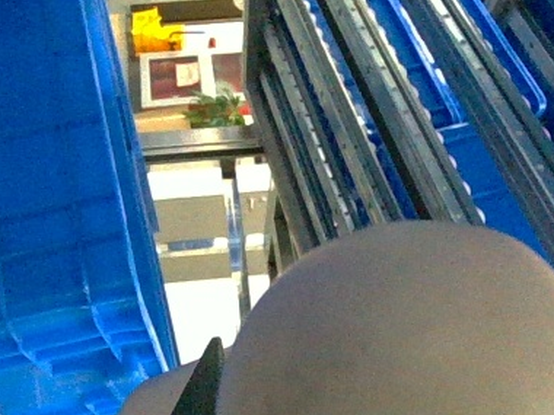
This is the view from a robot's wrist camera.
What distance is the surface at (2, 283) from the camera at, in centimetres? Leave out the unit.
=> 32.3
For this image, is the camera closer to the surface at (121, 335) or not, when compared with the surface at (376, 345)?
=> No
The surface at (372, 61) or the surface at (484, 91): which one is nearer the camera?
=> surface at (484, 91)
